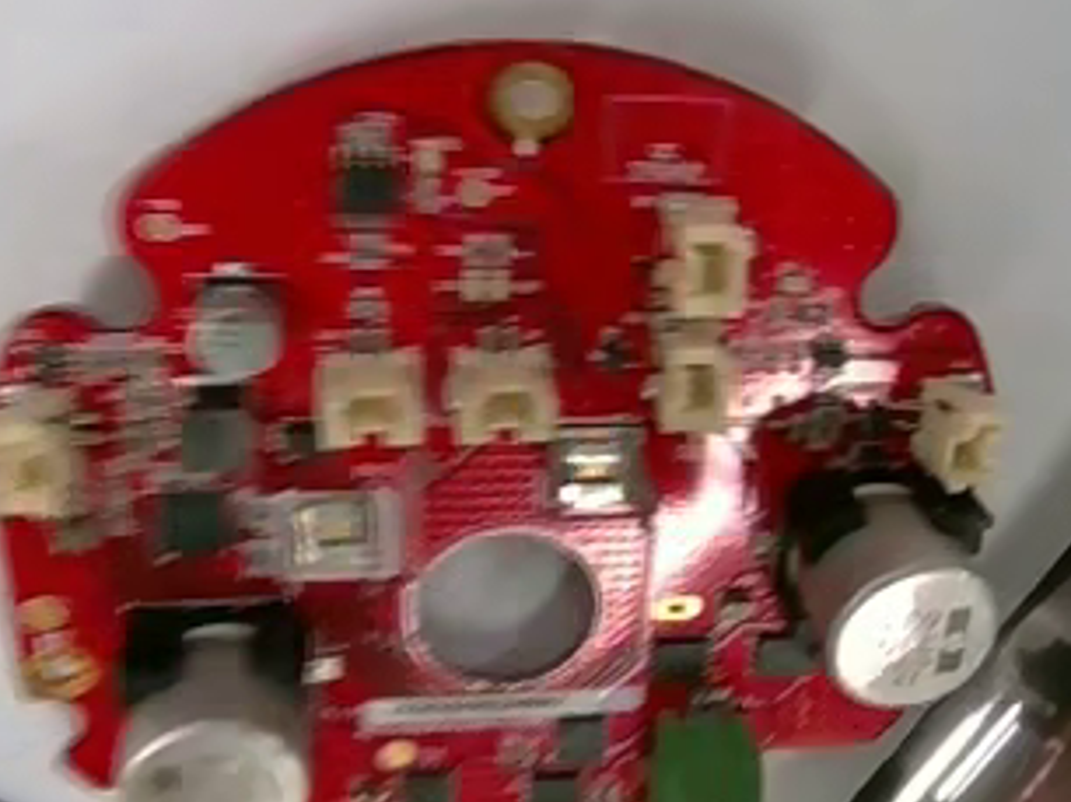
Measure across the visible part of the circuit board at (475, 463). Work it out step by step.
Physical span ≈ 9.0 cm
Endpoints: (0, 547), (986, 373)
Span in the image = √((986 − 0)² + (547 − 373)²) = 1001 px
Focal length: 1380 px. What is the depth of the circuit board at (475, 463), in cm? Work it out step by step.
Distance from the camera = focal length × physical span ÷ span in the image = 1380 × 9.0 ÷ 1001 = 12.4 cm
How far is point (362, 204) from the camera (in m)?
0.11
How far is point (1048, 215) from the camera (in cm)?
13.6
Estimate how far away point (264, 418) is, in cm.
11.8
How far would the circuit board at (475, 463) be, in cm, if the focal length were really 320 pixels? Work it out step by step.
Distance from the camera = focal length × physical span ÷ span in the image = 320 × 9.0 ÷ 1001 = 2.9 cm
